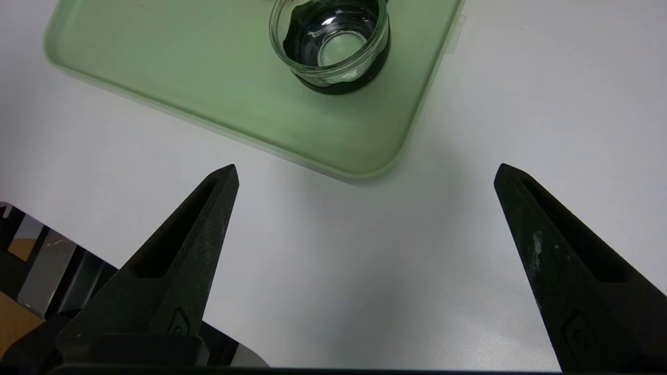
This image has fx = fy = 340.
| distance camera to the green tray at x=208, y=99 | 287 mm |
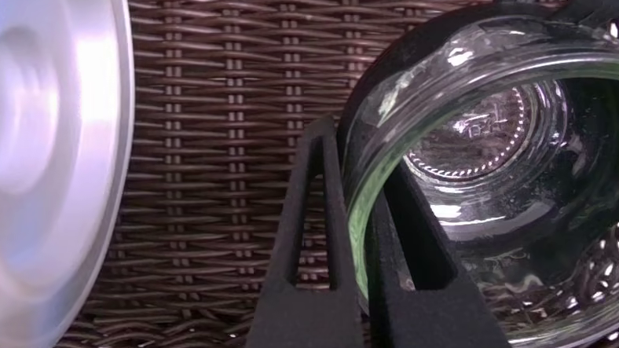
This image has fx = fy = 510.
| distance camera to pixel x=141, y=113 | 173 mm |
